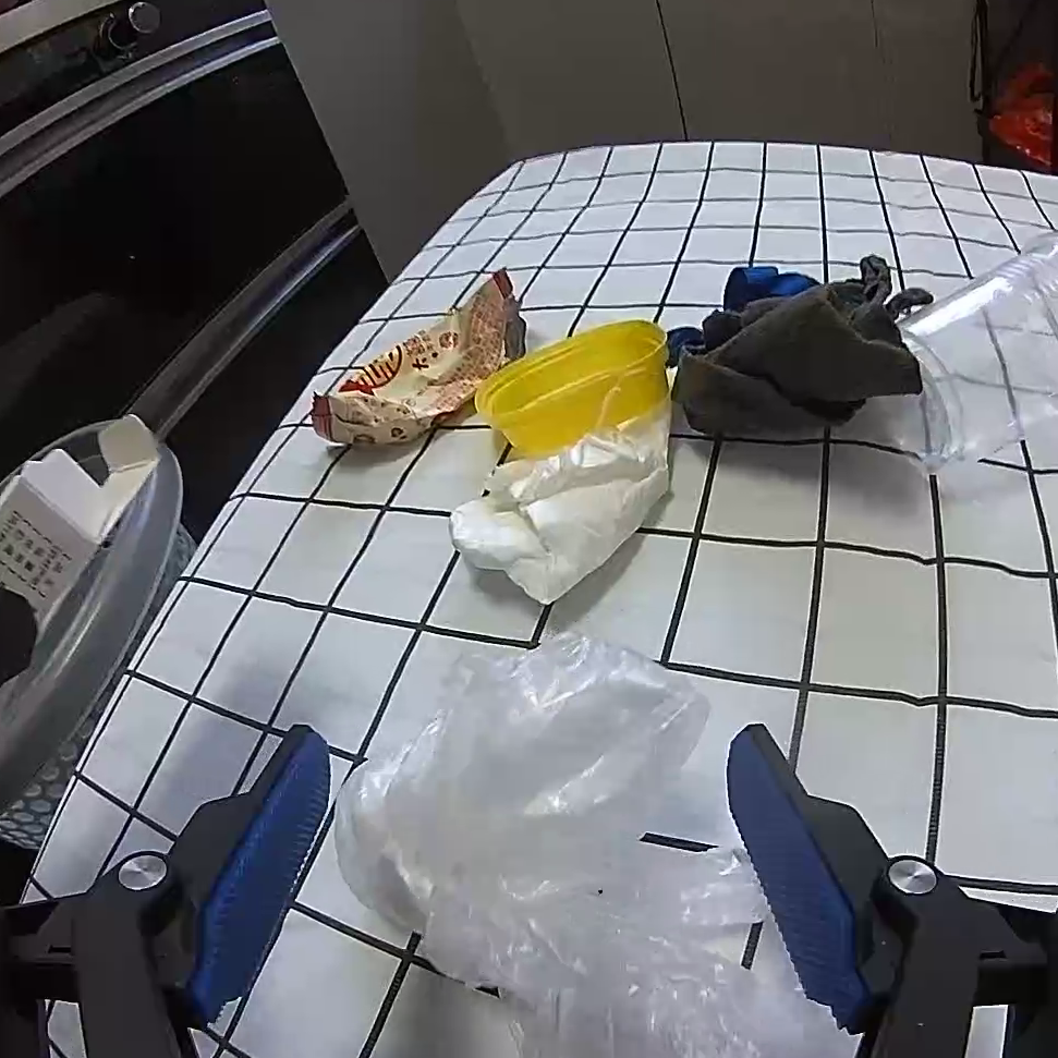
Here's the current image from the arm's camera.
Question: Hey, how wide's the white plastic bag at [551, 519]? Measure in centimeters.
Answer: 3.3 centimetres

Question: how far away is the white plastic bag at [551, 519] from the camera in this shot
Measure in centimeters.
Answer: 18.7 centimetres

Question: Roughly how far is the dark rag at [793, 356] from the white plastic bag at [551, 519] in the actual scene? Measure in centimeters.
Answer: 8.5 centimetres

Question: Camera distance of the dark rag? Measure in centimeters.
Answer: 17.5 centimetres

